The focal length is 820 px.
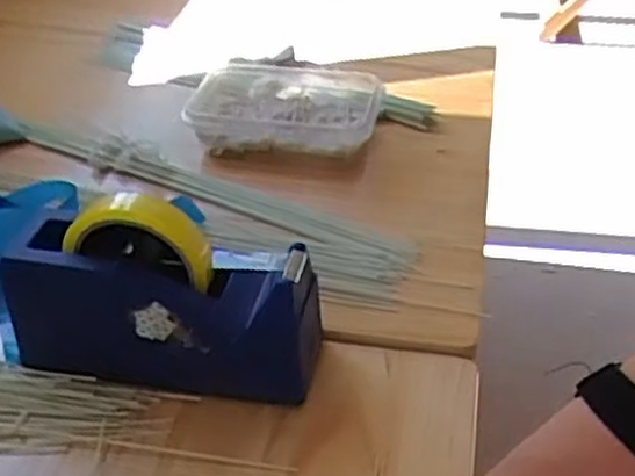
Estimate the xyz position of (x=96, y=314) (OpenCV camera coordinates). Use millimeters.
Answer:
(-143, 49, 538)

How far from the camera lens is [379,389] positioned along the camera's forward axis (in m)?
0.577

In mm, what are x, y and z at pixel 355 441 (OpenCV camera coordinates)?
(25, 134, 539)

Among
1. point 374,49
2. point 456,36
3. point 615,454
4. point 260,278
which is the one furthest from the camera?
point 456,36

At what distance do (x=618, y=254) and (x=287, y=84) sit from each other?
2.800ft

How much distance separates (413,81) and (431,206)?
0.759ft

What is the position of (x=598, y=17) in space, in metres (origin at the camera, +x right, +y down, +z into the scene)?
(0.758, -0.594, 2.194)

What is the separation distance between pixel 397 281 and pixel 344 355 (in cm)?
8.4

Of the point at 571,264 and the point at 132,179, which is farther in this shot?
the point at 571,264

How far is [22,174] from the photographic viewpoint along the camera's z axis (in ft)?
2.557

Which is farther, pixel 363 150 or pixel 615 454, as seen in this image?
pixel 363 150

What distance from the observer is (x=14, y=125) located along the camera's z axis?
32.09 inches

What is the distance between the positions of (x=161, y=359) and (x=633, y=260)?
113.6cm

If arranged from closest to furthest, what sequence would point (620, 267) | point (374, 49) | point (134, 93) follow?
point (134, 93) < point (620, 267) < point (374, 49)

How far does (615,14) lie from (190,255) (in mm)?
2031

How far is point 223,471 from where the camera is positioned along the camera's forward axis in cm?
51.4

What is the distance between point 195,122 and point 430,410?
0.363m

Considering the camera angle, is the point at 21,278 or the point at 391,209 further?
the point at 391,209

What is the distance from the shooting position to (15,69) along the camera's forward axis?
3.321 feet

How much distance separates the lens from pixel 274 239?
0.684 meters

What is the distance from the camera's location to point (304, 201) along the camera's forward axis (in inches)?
28.80

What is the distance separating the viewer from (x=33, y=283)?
538 mm

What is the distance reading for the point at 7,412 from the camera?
0.543m
